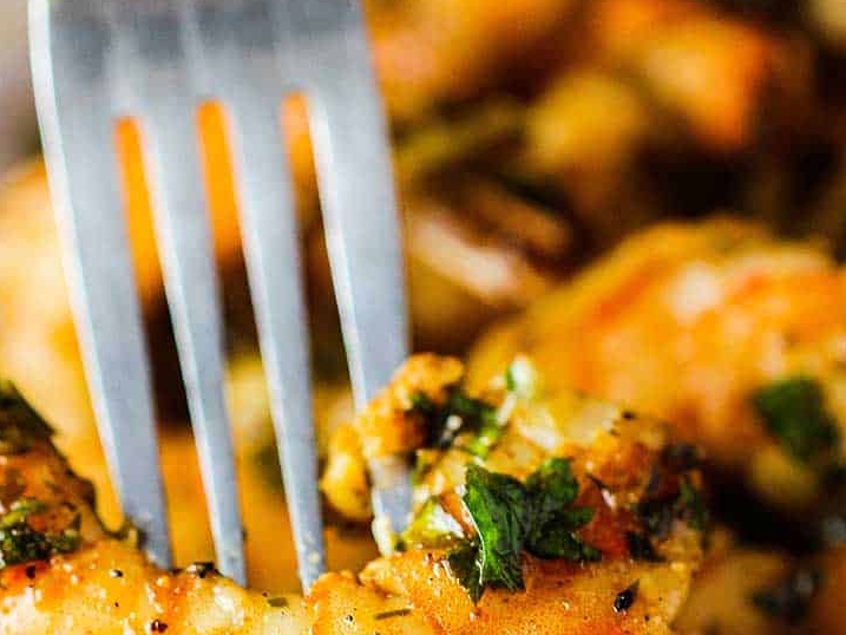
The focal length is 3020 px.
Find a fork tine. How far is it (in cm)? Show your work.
Pixel: (361, 240)
Edge pixels: (347, 31), (393, 534)
Size in pixels = √((393 − 347)² + (534 − 31)²) = 505 px
True size ≈ 3.7 cm
Distance from the camera = focal length × true size / size in pixels = 3020 × 3.7 / 505 = 22.1 cm
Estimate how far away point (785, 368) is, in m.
0.24
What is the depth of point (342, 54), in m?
0.22
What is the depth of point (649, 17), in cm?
27.9
